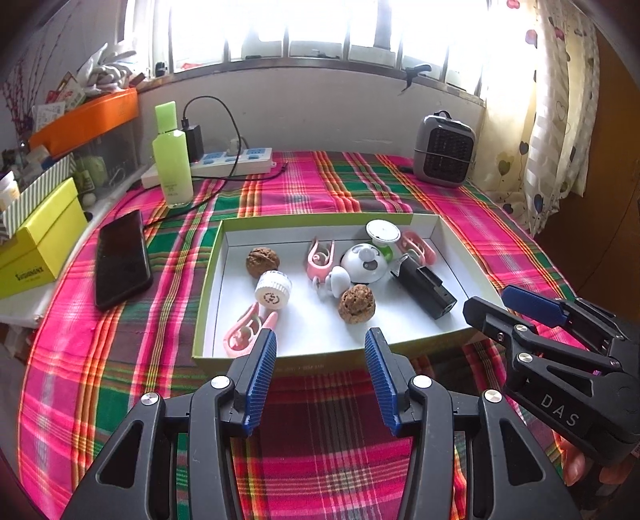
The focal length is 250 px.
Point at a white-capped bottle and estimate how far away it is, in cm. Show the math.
Location: (273, 296)
Endpoints: (257, 283), (289, 297)
Apparent size = sqrt((289 - 257)^2 + (297 - 283)^2) = 35 px
Actual size: about 2.7 cm
Depth = focal length * actual size / apparent size = 250 * 2.7 / 35 = 19.3 cm
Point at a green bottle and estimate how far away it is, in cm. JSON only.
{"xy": [172, 159], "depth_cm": 26.1}
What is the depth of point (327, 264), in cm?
22.0
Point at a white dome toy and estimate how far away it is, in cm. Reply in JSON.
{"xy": [365, 264], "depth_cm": 21.4}
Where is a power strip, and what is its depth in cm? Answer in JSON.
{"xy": [228, 162], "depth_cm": 37.0}
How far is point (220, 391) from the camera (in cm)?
7.1
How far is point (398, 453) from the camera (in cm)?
12.2
